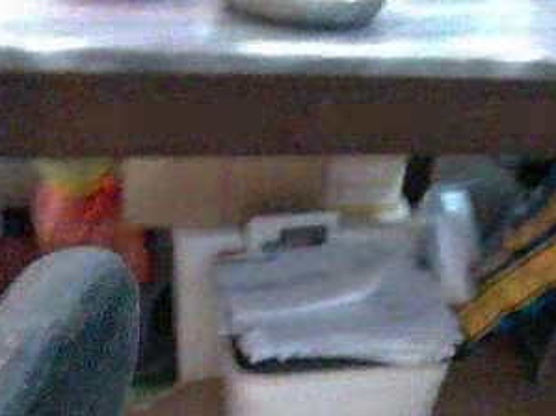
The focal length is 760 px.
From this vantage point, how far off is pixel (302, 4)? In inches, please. 22.0in.
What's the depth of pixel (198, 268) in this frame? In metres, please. 1.147m.
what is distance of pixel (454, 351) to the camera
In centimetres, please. 100.9cm.
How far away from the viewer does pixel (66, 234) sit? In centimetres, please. 113.1cm.
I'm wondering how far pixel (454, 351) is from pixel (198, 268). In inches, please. 15.7in.
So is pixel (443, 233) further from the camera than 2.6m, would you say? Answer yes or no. No.
